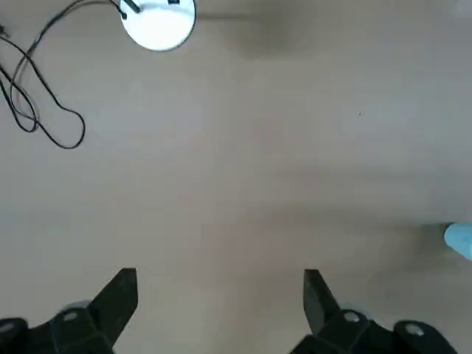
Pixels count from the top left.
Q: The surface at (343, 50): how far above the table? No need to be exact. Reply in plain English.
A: The surface at (343, 50) is 0.00 m above the table.
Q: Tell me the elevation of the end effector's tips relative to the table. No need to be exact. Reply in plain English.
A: To bring its tips level with the table, the hand must descend 0.44 m.
